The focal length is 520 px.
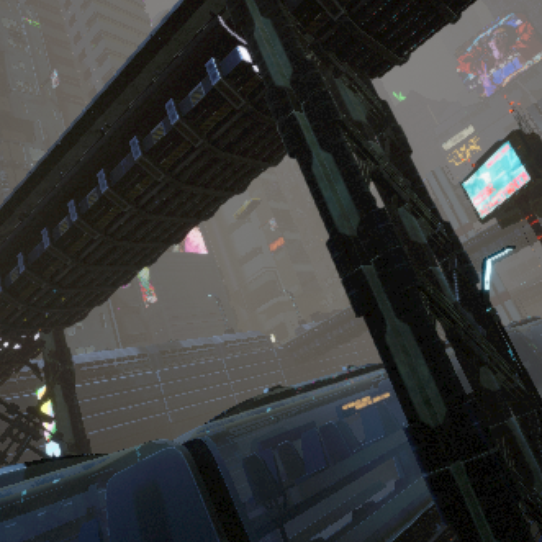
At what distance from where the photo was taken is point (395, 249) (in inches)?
298

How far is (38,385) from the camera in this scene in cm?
3262

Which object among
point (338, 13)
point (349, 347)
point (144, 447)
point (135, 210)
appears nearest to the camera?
point (338, 13)

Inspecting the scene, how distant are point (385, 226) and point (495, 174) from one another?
8699mm

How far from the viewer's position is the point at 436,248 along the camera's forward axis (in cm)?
980

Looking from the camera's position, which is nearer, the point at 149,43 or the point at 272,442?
the point at 149,43

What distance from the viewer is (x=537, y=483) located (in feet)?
28.4

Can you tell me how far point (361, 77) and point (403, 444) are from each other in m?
8.08

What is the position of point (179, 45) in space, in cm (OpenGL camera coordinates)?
(-186, 472, -1077)

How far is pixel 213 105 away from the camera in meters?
10.6

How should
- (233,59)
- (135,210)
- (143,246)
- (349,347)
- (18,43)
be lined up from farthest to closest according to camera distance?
(18,43) > (349,347) > (143,246) > (135,210) > (233,59)

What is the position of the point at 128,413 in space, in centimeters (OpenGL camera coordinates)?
(-848, -854, -3479)

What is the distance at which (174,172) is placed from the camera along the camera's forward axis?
38.8ft

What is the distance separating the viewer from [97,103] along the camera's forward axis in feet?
38.4

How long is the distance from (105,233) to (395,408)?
8.91 meters

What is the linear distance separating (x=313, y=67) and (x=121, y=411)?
30080 mm

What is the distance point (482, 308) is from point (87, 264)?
10008 millimetres

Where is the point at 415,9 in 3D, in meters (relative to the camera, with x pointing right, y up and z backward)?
(2.66, 4.83, -8.95)

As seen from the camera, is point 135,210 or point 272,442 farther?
point 135,210

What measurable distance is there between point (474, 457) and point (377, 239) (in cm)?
321

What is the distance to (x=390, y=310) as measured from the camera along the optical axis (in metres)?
7.85

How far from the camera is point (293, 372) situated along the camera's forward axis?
46884 mm

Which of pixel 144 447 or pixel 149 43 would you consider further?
pixel 144 447
